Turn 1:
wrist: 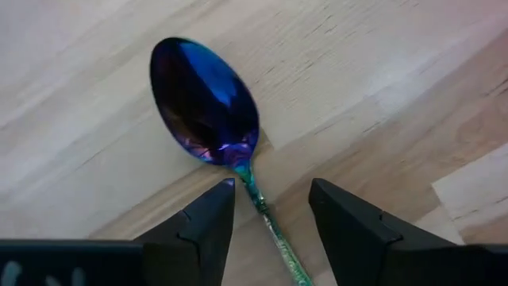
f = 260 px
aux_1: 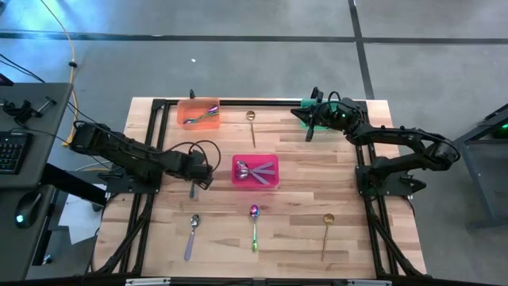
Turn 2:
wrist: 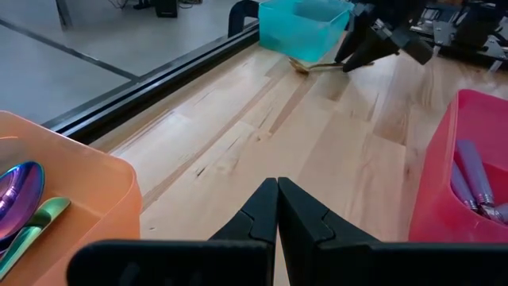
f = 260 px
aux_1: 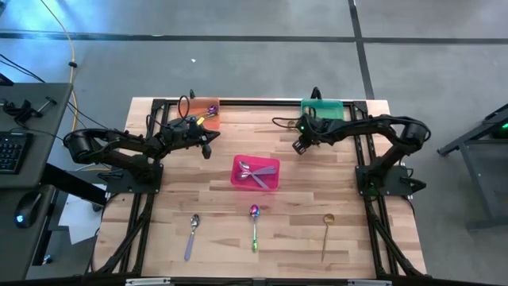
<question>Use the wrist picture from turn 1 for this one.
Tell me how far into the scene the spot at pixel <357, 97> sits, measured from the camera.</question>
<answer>10.1 cm</answer>
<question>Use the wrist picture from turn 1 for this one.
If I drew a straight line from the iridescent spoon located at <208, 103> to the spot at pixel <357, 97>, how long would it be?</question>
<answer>5.8 cm</answer>
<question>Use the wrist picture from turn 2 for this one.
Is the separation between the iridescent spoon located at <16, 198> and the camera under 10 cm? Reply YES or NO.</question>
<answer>NO</answer>
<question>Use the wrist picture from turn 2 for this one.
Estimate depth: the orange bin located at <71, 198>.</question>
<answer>18.9 cm</answer>
